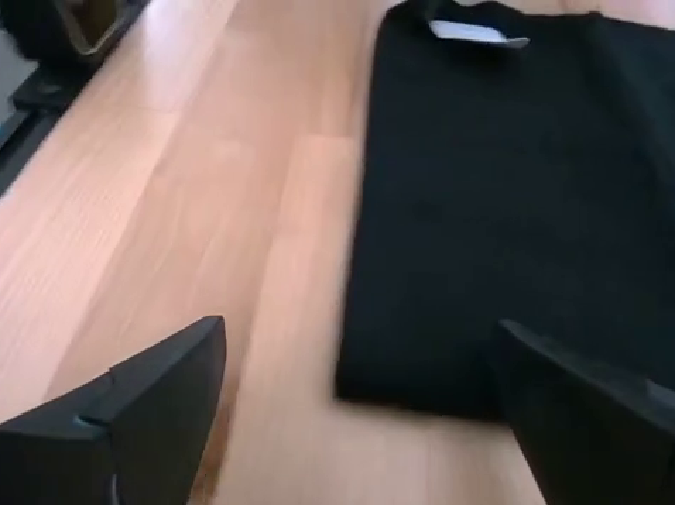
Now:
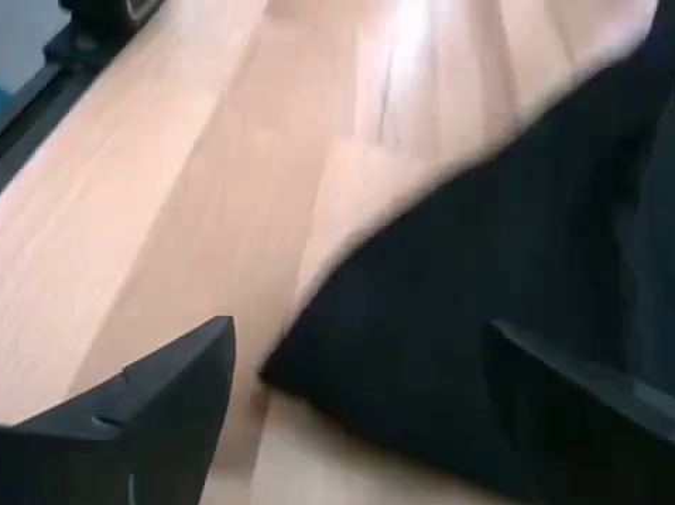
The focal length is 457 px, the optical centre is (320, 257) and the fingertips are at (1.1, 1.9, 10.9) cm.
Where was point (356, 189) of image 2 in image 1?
[323, 185]
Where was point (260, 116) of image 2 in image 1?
[223, 128]
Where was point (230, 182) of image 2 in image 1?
[192, 197]
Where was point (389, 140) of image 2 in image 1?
[357, 132]
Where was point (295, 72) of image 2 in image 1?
[259, 78]
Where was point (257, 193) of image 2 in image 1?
[220, 205]
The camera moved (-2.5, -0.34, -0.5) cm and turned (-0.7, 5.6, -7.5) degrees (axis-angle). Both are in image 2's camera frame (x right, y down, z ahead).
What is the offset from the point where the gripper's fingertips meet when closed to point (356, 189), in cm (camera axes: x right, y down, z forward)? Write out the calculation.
In image 1: (323, 185)
Lens distortion: small
Corrected for the turn = (323, 185) rotated by (0.7, -5.6, 7.5) degrees = (288, 177)
Parallax in x = 288 - 356 = -68 px
Pixels from centre = 288 - 320 = -32 px
Depth = (focal length * move right - pixels from centre * move ahead) / parallax = (457 * (-2.5) - (-32) * (-0.5)) / (-68) = (-1142.5 - 16) / (-68) = -1158.5 / (-68) = 17.0 cm
Right of the camera = (x - centre x) * depth / focal length = (356 - 320) * 17.0 / 457 = 1.3 cm
Down from the camera = (y - centre y) * depth / focal length = (189 - 257) * 17.0 / 457 = -2.5 cm
Offset = (right, down, depth) - fingertips = (1.3, -2.5, 17.0) - (1.1, 1.9, 10.9) = (0.2, -4.4, 6.1) cm
If I closed now, would that point be between the fingertips? no
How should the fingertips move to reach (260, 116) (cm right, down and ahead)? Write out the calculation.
In image 1: (223, 128)
Lens distortion: small
Corrected for the turn = (223, 128) rotated by (0.7, -5.6, 7.5) degrees = (194, 104)
Parallax in x = 194 - 260 = -66 px
Pixels from centre = 194 - 320 = -126 px
Depth = (focal length * move right - pixels from centre * move ahead) / parallax = (457 * (-2.5) - (-126) * (-0.5)) / (-66) = (-1142.5 - 63) / (-66) = -1205.5 / (-66) = 18.3 cm
Right of the camera = (x - centre x) * depth / focal length = (260 - 320) * 18.3 / 457 = -2.4 cm
Down from the camera = (y - centre y) * depth / focal length = (116 - 257) * 18.3 / 457 = -5.6 cm
Offset = (right, down, depth) - fingertips = (-2.4, -5.6, 18.3) - (1.1, 1.9, 10.9) = (-3.5, -7.5, 7.4) cm
If I closed now, would that point be between the fingertips? no
